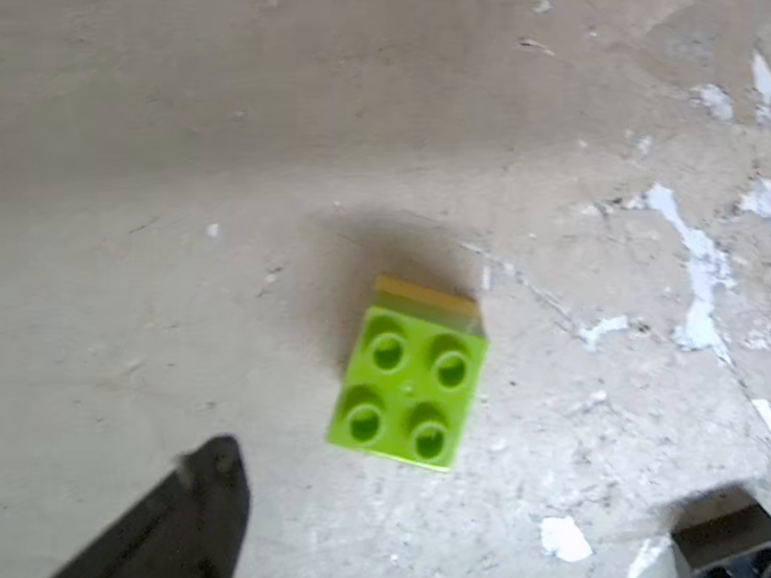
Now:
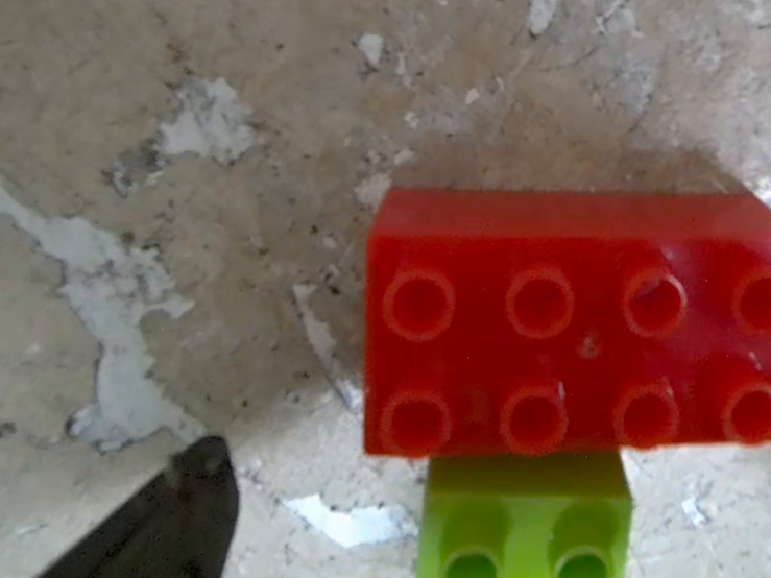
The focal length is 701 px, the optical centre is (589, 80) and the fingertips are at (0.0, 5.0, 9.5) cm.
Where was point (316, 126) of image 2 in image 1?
out of view
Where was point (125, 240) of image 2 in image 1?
[716, 245]
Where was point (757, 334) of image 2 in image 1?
out of view
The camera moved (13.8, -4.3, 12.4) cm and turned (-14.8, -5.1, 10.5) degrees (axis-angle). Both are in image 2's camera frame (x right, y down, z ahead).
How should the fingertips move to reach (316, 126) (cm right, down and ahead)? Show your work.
In image 1: out of view, so can't triangulate
Depth ≈ 11.0 cm
Right of the camera = (x - centre x) * depth / focal length = (316 - 589) * 11.0 / 701 = -4.3 cm
Down from the camera = (y - centre y) * depth / focal length = (126 - 80) * 11.0 / 701 = 0.7 cm
From the fingertips = (right, down, depth) - fingertips = (-4.3, 0.7, 11.0) - (0.0, 5.0, 9.5) = (-4.3, -4.3, 1.5) cm
Between the fingers? no
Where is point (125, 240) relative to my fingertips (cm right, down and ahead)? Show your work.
In image 1: (716, 245)
Lens distortion: small
Without the rotation = (716, 245) rotated by (14.8, 5.1, -10.5) degrees = (790, 32)
Shift in x = 790 - 125 = 665 px
Pixels from centre = 790 - 589 = 201 px
Depth = (focal length * move right - pixels from centre * move ahead) / shift = (701 * 13.8 - 201 * 12.4) / 665 = (9673.8 - 2492.4) / 665 = 7181.4 / 665 = 10.8 cm
Right of the camera ≈ -7.1 cm
Down from the camera ≈ 2.3 cm
From the fingertips = (right, down, depth) - fingertips = (-7.1, 2.3, 10.8) - (0.0, 5.0, 9.5) = (-7.1, -2.7, 1.3) cm
Between the fingers? no
